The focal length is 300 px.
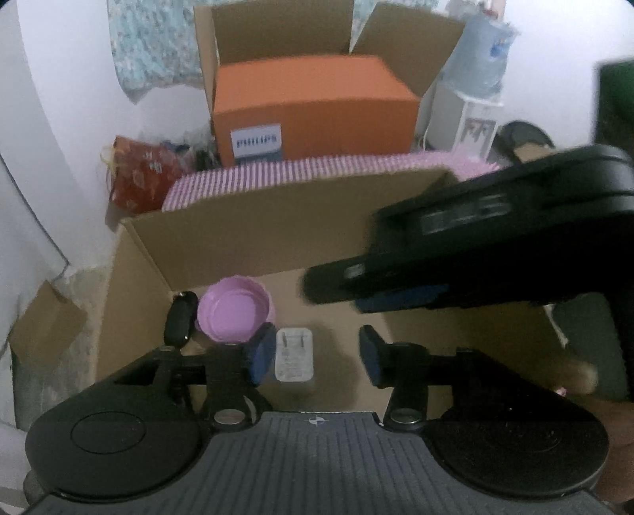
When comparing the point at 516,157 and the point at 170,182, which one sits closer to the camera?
the point at 170,182

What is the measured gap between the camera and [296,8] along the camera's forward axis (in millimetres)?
582

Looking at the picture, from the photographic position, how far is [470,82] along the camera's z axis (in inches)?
37.65

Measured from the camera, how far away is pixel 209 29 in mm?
478

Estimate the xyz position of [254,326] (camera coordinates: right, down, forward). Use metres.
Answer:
(-0.058, 0.059, 0.259)

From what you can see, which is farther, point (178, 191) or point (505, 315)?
point (178, 191)

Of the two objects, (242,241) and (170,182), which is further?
(170,182)

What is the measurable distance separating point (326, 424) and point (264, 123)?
1.736ft

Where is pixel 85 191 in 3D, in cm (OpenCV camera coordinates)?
(-68.4, -20.2, 65.8)

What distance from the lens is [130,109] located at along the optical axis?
91.6cm

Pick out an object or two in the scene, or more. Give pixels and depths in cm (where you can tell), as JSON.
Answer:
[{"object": "pink round lid", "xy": [235, 314], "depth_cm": 26.5}, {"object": "red bag", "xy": [138, 178], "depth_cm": 72.4}, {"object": "pink checked cloth", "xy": [317, 170]}, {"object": "water bottle", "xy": [480, 52]}, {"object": "open cardboard box", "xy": [246, 234], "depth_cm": 25.6}, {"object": "black key fob", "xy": [180, 319], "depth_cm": 25.6}]

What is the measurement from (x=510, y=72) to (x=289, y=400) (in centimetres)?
170.2

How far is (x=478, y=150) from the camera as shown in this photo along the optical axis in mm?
1193

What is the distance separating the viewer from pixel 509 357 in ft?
0.593

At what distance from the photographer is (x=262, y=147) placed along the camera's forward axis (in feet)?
1.745

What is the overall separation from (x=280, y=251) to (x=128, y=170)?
2.383 ft

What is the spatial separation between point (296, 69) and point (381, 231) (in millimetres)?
607

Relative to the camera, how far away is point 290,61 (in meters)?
0.554
